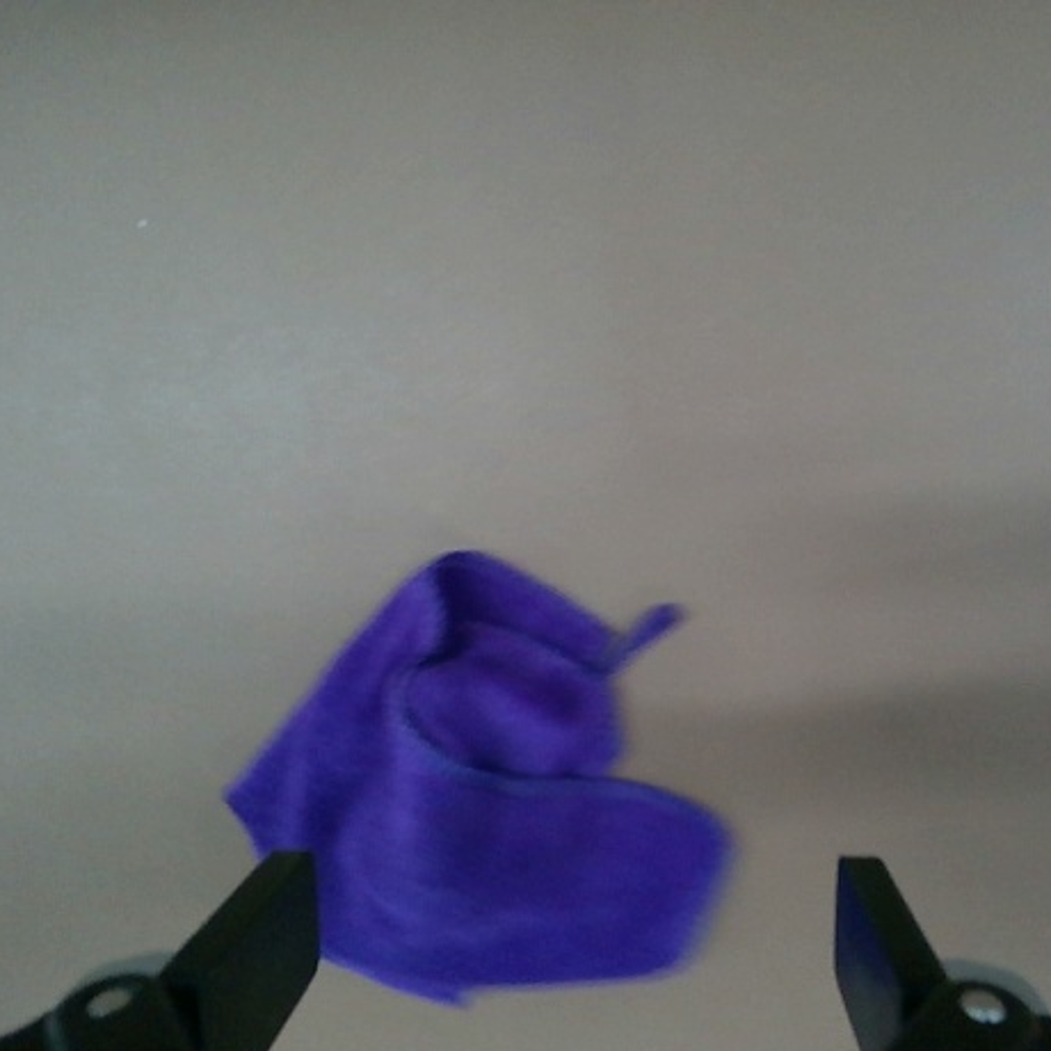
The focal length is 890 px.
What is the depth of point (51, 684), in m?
0.324
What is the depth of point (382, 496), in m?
0.308
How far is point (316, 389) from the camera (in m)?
0.305
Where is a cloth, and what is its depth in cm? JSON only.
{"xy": [437, 771], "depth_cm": 27.6}
